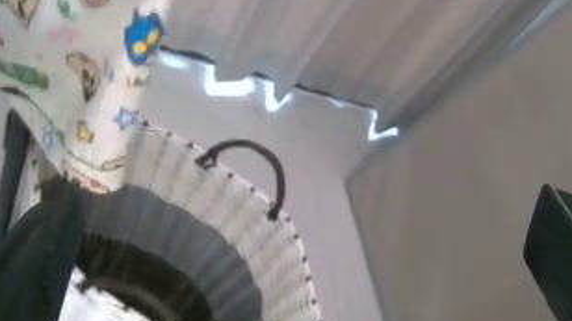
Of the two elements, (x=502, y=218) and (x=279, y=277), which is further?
(x=502, y=218)

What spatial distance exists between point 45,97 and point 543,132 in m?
1.057

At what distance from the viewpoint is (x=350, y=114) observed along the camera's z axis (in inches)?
74.72

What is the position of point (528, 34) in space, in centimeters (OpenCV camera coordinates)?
(54.0, -27.8, 139.6)

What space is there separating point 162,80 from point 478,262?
0.908 m

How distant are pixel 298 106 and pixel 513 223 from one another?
73.5 centimetres

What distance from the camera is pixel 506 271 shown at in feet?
4.202

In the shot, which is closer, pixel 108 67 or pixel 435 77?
pixel 108 67

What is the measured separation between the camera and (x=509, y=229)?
1301 mm

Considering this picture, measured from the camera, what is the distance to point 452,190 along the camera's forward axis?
145.4 cm

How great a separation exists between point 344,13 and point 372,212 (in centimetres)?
54.9

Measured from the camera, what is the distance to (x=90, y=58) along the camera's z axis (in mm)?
515

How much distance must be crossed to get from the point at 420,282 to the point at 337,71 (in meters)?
0.719

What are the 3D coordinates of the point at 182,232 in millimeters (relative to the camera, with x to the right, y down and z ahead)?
(-183, 129, 1060)

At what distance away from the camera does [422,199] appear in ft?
4.997

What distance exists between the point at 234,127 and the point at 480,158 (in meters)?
0.630

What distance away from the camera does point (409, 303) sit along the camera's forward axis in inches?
57.81

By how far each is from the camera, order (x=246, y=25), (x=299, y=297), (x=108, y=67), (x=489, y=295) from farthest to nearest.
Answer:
(x=246, y=25) > (x=489, y=295) > (x=299, y=297) > (x=108, y=67)

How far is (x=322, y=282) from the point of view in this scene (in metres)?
1.479

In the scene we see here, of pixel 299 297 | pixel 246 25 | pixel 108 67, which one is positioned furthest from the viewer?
pixel 246 25

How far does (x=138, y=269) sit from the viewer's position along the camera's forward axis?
3.573 feet

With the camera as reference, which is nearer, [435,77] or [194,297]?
[194,297]

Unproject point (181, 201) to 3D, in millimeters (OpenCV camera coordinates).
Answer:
(-181, 71, 1034)
